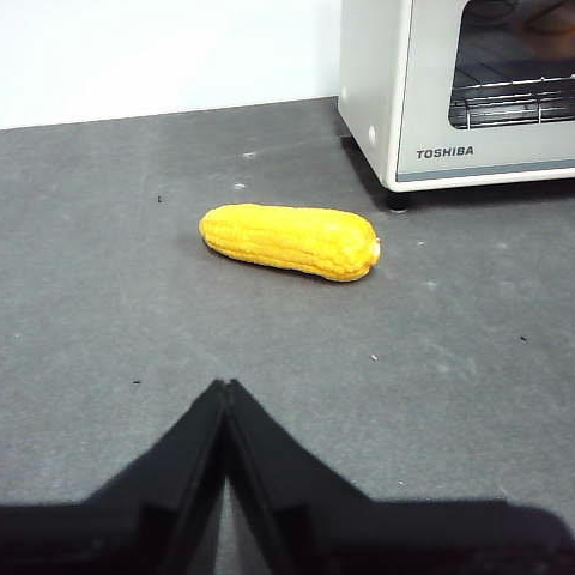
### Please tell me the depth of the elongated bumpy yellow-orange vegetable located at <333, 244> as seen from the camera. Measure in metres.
around 0.343m

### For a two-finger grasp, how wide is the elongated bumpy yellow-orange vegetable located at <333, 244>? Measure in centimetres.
around 4.1cm

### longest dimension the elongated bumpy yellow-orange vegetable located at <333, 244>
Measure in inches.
around 5.1in

